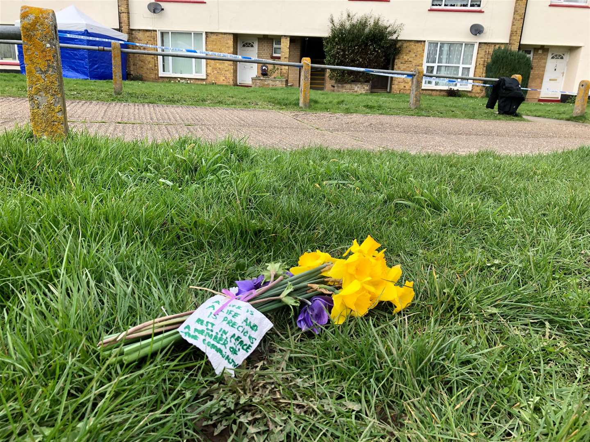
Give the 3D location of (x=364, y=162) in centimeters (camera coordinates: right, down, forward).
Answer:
(54, -45, 324)

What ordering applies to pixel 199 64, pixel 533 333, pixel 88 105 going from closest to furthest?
pixel 533 333 → pixel 88 105 → pixel 199 64

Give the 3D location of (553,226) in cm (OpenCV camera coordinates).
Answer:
(138, 3, 225)

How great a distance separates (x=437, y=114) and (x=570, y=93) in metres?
6.29

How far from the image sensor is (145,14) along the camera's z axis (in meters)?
19.1

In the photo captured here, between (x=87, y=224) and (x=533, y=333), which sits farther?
(x=87, y=224)

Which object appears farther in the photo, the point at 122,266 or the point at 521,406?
the point at 122,266

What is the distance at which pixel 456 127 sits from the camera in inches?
295

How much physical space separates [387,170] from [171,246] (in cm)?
167

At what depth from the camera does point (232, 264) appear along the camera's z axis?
171 centimetres

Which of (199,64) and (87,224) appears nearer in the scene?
(87,224)

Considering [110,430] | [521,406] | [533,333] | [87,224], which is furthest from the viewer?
[87,224]

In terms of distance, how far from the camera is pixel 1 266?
140 centimetres

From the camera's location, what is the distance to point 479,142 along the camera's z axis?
18.9 feet

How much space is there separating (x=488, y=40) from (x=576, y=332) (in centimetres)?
2101

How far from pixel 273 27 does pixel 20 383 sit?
66.9ft

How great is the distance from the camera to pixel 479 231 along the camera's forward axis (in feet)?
7.25

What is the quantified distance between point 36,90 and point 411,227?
246 cm

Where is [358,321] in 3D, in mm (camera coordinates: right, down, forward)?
(213, 334, 1411)

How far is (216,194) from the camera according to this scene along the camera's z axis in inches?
88.8

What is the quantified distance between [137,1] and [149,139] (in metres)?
18.3

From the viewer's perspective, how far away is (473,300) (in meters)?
1.58

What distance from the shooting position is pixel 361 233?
6.73 feet
